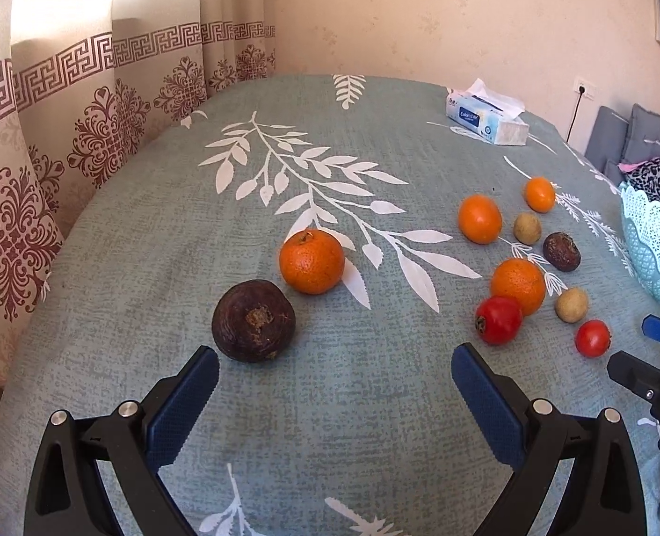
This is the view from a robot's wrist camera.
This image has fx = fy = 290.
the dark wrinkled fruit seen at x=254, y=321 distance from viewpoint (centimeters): 13.0
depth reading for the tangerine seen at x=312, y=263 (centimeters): 15.6
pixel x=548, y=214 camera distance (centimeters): 24.7
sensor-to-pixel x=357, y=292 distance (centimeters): 17.6
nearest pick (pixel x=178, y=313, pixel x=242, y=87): pixel x=178, y=313
